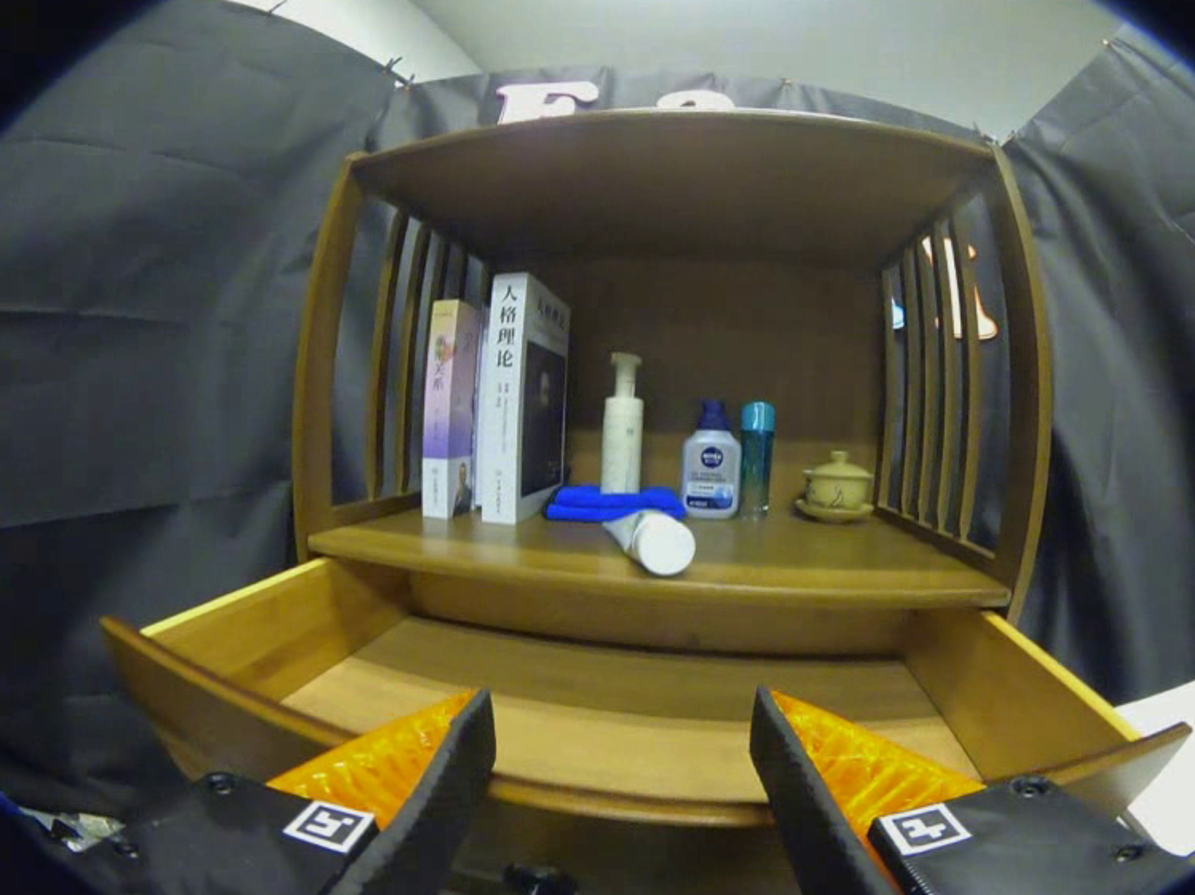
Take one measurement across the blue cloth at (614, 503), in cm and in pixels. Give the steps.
Actual size ≈ 13.1 cm
Opposite edges: (549, 503), (682, 503)
Apparent size = 682 − 549 = 133 px
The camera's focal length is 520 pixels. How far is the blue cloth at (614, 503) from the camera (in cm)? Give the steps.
Distance from the camera = focal length × actual size ÷ apparent size = 520 × 13.1 ÷ 133 = 51.2 cm
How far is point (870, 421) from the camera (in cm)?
61.3
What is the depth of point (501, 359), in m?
0.46
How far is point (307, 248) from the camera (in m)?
0.80
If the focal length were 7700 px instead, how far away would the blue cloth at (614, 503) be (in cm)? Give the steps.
Distance from the camera = focal length × actual size ÷ apparent size = 7700 × 13.1 ÷ 133 = 758.4 cm
